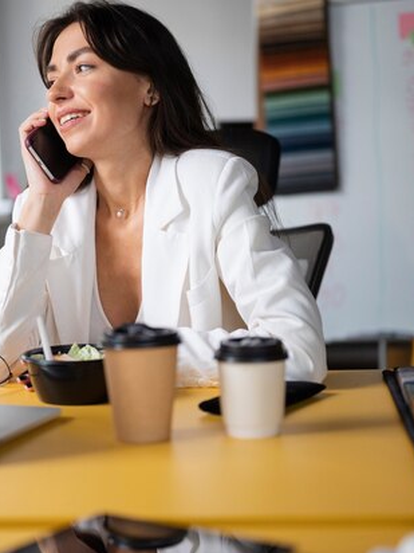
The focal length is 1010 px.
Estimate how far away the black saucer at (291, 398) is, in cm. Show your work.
Edges: (202, 411), (325, 385)
Actual span ≈ 15.7 cm
Span in the image = sqrt((325 - 202)^2 + (411 - 385)^2) = 126 px
Distance from the camera = focal length * actual span / span in the image = 1010 * 15.7 / 126 = 125.8 cm
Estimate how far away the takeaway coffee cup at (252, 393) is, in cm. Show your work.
Edges: (251, 336), (251, 439)
Actual span ≈ 10.8 cm
Span in the image = 439 - 336 = 103 px
Distance from the camera = focal length * actual span / span in the image = 1010 * 10.8 / 103 = 105.9 cm
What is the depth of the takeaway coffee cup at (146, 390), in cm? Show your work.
Edges: (143, 324), (132, 444)
Actual span ≈ 12.5 cm
Span in the image = sqrt((143 - 132)^2 + (444 - 324)^2) = 121 px
Distance from the camera = focal length * actual span / span in the image = 1010 * 12.5 / 121 = 104.3 cm
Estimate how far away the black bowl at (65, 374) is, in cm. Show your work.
Edges: (28, 375), (105, 375)
Actual span ≈ 9.9 cm
Span in the image = 105 - 28 = 77 px
Distance from the camera = focal length * actual span / span in the image = 1010 * 9.9 / 77 = 129.9 cm
